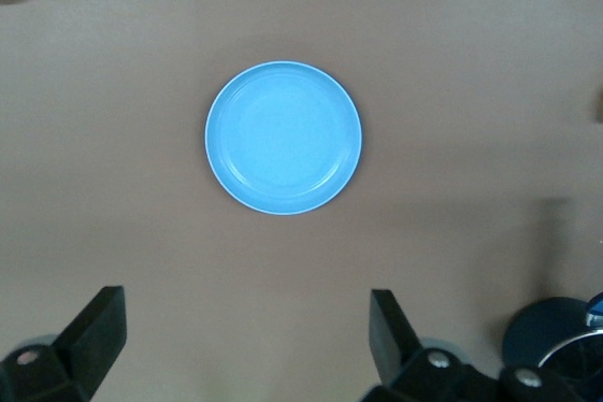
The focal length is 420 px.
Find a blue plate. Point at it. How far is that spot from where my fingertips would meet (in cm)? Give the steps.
Where the fingertips would meet: at (251, 299), depth ≈ 16.4 cm
Blue plate: at (284, 130), depth ≈ 54.1 cm
Forward = object depth − fingertip depth = 54.1 − 16.4 = 37.7 cm
Right of the fingertips ≈ 1.8 cm
Down from the fingertips ≈ -8.2 cm
Distance = √(forward² + right² + down²) = √(37.7² + 1.8² + (-8.2)²) = 38.6 cm
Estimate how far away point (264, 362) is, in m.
0.619
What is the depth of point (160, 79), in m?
0.538
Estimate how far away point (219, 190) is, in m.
0.566
